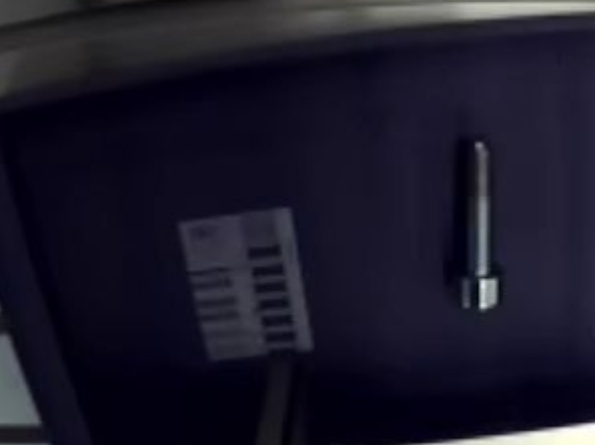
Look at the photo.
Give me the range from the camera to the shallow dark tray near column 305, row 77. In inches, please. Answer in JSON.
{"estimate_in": 8.5}
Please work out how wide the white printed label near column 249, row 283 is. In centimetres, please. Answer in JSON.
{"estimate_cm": 3.6}
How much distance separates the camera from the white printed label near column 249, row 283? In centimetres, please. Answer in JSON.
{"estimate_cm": 24.4}
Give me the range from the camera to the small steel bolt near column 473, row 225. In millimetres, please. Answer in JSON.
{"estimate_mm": 226}
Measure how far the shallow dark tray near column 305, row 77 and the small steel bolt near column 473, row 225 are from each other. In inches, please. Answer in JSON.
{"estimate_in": 2.6}
